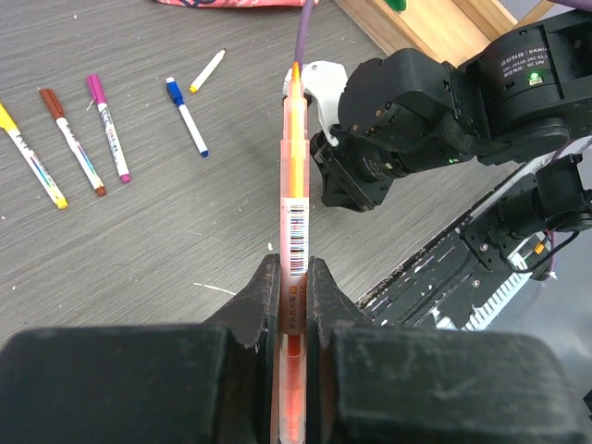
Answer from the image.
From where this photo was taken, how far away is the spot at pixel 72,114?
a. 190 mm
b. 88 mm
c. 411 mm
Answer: c. 411 mm
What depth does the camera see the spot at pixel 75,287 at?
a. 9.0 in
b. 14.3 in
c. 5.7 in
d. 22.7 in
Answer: b. 14.3 in
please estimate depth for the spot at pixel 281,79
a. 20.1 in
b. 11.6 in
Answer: a. 20.1 in
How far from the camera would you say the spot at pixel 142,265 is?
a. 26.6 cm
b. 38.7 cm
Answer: b. 38.7 cm
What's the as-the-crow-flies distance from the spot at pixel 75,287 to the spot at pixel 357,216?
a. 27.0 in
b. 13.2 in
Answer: b. 13.2 in
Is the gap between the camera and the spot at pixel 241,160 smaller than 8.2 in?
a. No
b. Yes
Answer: a. No
